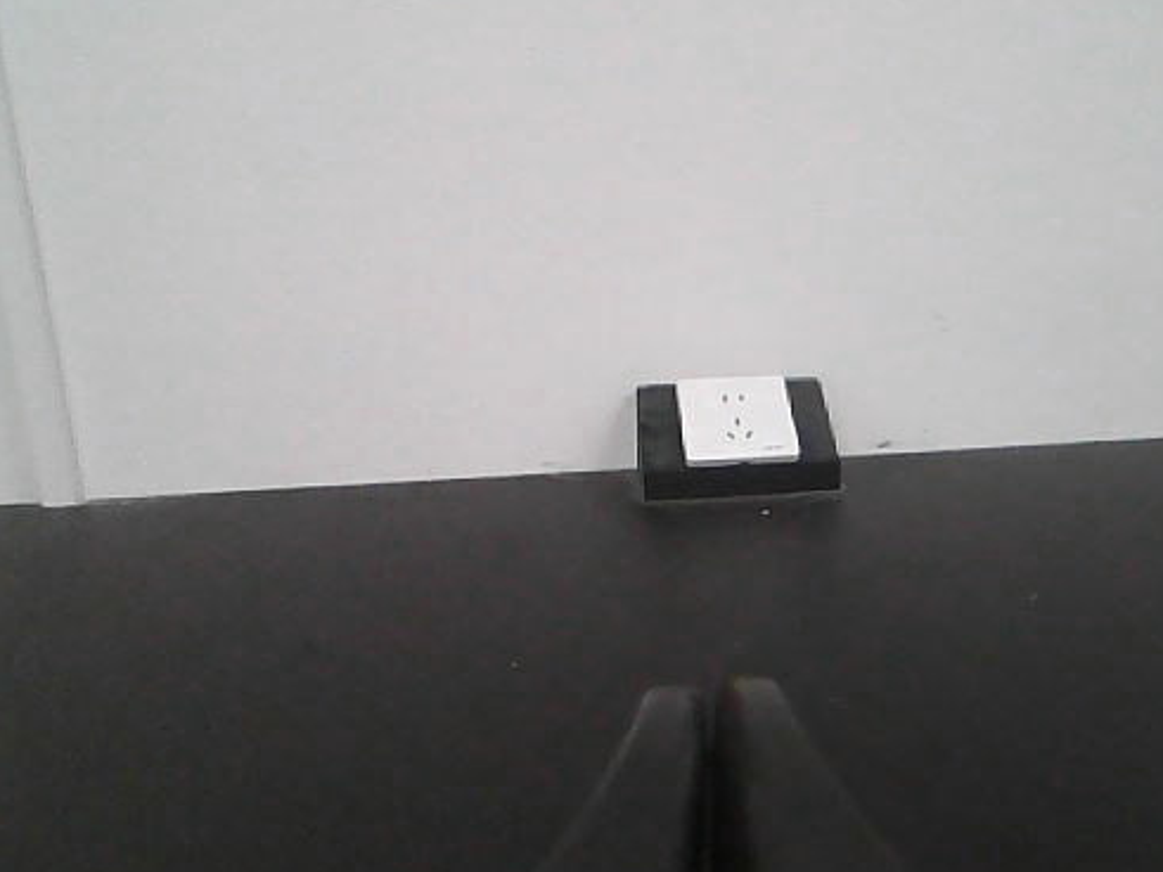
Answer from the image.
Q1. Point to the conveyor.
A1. Conveyor not found.

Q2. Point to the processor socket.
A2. No processor socket in this image.

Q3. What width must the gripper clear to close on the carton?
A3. Not in this picture.

Q4. Where in the image can you see a socket?
A4. (735, 437)

